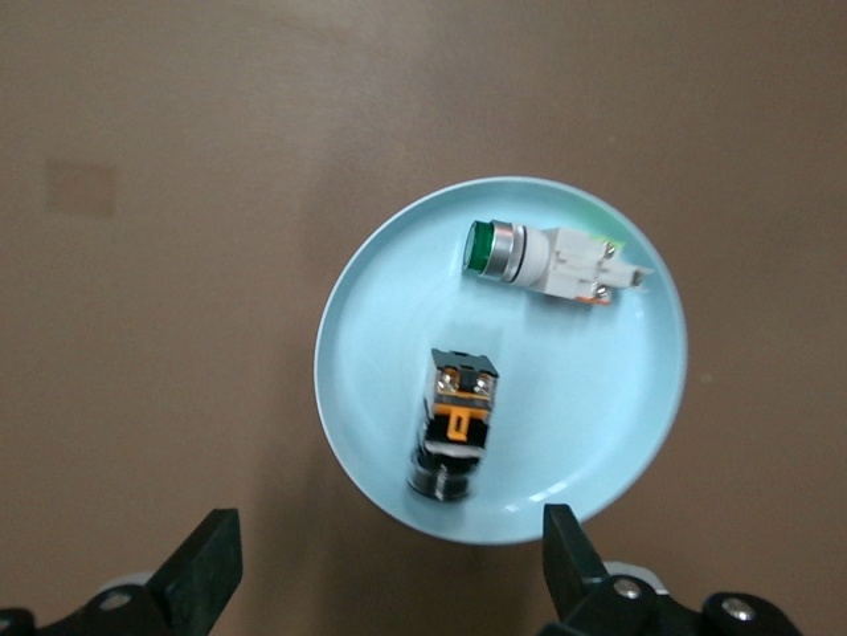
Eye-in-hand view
Real-world size check: is the blue plate at pixel x=592, y=376 or the component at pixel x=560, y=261 larger?
blue plate
Considering only the vertical axis of the image, is the component down or up from the blue plate at pixel x=592, y=376?
up
Horizontally speaking, does the blue plate at pixel x=592, y=376 need to move left or right to be in the middle of the image?
left
For the component to end up horizontally centred in the image, which way sideways does it need to move?
left
